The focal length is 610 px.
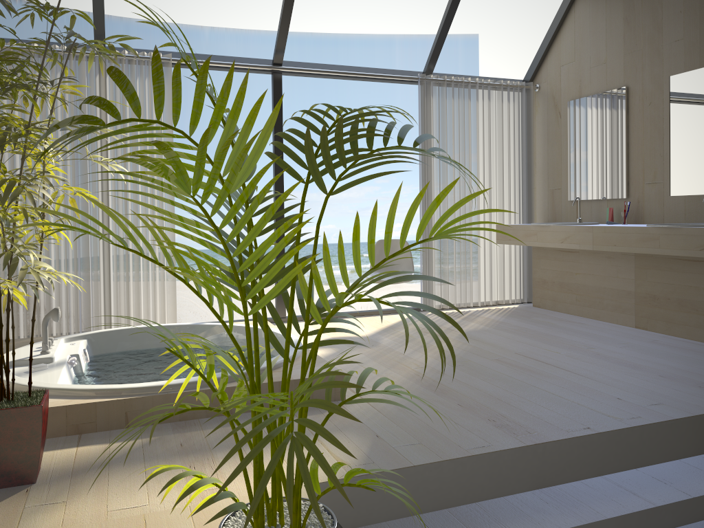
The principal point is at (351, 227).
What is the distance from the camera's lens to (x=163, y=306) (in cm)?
456

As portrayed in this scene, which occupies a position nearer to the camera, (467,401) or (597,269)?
(467,401)

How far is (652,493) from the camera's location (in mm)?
2246

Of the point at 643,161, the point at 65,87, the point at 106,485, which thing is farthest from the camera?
the point at 643,161

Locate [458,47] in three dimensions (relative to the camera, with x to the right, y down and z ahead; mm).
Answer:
(2749, -4669, 15750)

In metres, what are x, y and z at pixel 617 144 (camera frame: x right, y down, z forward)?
(2.10, -0.66, 4.82)

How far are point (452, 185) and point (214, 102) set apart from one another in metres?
0.53

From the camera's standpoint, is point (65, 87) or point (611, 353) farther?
point (611, 353)

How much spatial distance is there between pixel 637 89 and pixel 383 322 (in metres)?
2.68

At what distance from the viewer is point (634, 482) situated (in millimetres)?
2347

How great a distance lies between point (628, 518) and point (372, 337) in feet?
7.90

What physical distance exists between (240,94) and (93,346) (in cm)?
331

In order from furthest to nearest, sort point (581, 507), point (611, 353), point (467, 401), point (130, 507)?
1. point (611, 353)
2. point (467, 401)
3. point (581, 507)
4. point (130, 507)

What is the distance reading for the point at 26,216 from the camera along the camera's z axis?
6.32ft

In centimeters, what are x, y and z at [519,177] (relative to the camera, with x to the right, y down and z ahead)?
(156, -46, 568)

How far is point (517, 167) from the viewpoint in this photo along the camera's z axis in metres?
5.69

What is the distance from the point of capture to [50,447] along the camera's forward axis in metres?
2.33

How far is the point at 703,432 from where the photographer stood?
260cm

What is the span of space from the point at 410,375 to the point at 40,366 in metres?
1.89

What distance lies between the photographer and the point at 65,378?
3.01 m

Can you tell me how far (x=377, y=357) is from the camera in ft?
12.2

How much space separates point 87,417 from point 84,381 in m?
0.79

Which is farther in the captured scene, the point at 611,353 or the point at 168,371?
the point at 611,353
